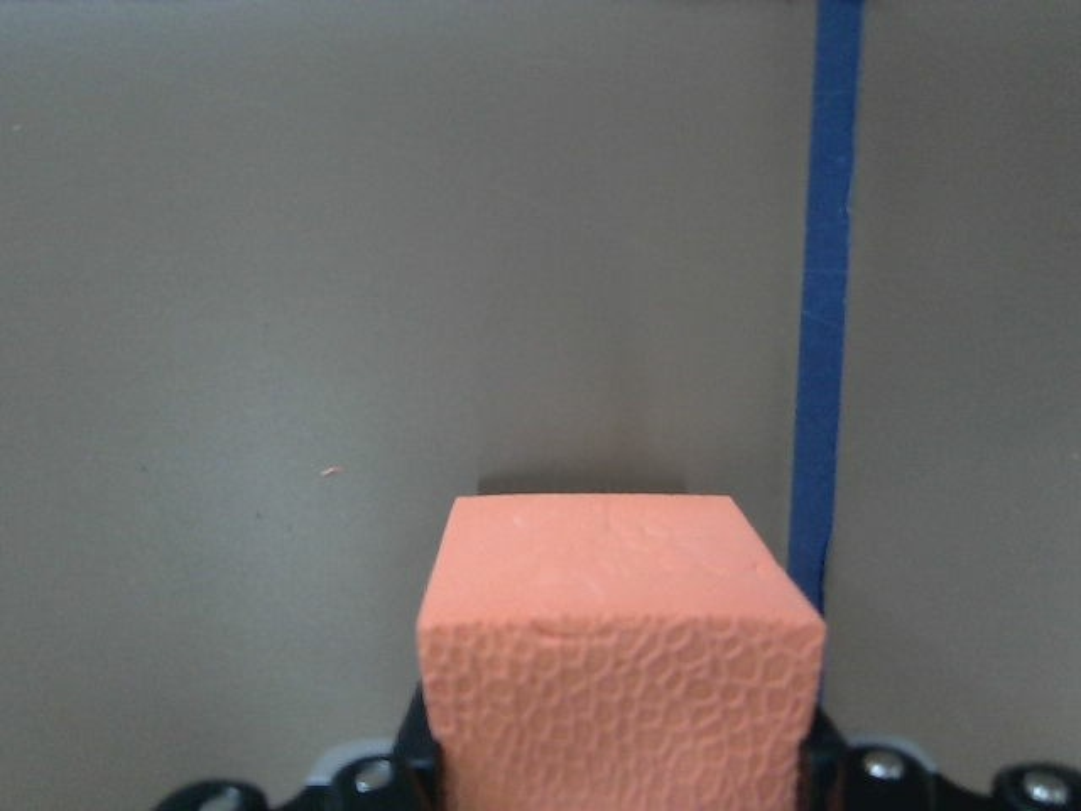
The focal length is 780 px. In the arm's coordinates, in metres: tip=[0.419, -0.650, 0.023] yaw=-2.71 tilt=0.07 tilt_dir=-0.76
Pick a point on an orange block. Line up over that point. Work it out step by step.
Orange block: pixel (620, 649)
Spot straight below the gripper: (602, 690)
Error right in the picture ~ 0.002 m
Error up in the picture ~ 0.021 m
Picture right, in the arm's axes = (cos(yaw), sin(yaw)) = (cos(-2.71), sin(-2.71)) = (-0.908, -0.418)
Picture up, in the arm's axes = (-sin(yaw), cos(yaw)) = (0.418, -0.908)
Move = error right * picture right + error up * picture up = 0.002 * (-0.908, -0.418) + 0.021 * (0.418, -0.908) = (0.007, -0.020) m
Goal = tip + move = (0.419, -0.650) + (0.007, -0.020) = (0.426, -0.670) m
Length of the move = sqrt(0.007**2 + (-0.020)**2) = 0.021 m
Lined up before moving (within 0.02 m)? 0.021 >= 0.02, so no
